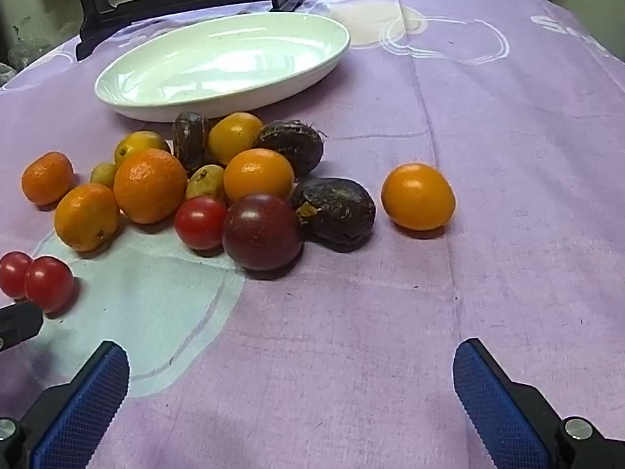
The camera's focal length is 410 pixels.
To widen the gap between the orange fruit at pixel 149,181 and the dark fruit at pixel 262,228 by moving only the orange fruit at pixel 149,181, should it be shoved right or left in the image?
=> Left
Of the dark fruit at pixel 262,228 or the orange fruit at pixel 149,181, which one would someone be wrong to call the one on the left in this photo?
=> The dark fruit
